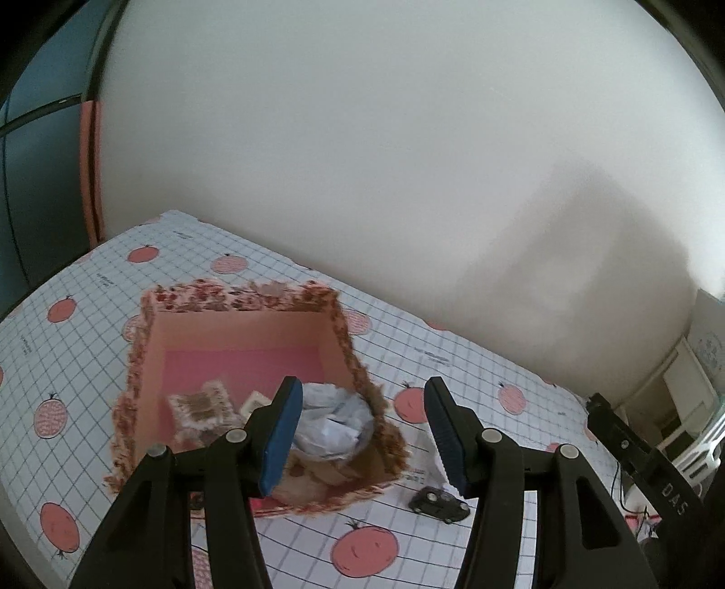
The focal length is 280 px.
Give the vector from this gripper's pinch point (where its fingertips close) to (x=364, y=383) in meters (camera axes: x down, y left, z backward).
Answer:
(0.035, -0.005, -0.125)

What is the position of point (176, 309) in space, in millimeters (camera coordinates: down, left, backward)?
(0, 211, -271)

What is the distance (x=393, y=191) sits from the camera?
48.0 centimetres

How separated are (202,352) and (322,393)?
19.2 cm

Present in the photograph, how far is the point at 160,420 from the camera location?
0.229 meters

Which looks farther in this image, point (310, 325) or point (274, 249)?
point (274, 249)

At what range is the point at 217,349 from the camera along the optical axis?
12.95 inches

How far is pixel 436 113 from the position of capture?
14.72 inches

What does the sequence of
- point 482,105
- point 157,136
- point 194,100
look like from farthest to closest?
point 157,136 → point 194,100 → point 482,105

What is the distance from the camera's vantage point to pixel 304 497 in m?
0.218

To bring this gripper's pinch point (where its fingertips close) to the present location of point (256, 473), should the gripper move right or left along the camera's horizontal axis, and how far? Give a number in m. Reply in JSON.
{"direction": "left", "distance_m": 0.028}

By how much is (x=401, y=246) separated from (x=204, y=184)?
0.595m

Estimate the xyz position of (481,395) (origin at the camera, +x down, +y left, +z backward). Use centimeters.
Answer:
(14.2, -20.0, -41.1)

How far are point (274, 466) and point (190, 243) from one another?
0.573 metres

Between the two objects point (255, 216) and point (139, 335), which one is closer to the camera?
point (139, 335)

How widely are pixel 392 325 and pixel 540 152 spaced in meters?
0.406

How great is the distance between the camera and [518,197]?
1.277 ft

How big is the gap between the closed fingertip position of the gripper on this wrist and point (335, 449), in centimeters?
9.1

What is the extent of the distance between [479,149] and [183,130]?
0.809 m

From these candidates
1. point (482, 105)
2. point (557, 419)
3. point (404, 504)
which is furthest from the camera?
point (557, 419)

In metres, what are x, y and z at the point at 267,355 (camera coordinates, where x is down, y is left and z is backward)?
(0.061, 0.122, -0.351)

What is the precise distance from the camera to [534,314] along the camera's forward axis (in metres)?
0.474

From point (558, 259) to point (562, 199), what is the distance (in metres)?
0.110

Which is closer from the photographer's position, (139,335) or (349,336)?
(139,335)

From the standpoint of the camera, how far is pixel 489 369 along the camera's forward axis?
1.519ft

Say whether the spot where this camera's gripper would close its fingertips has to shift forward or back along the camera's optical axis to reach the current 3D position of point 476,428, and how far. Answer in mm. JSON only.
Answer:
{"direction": "back", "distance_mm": 52}

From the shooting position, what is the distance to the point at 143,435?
0.585ft
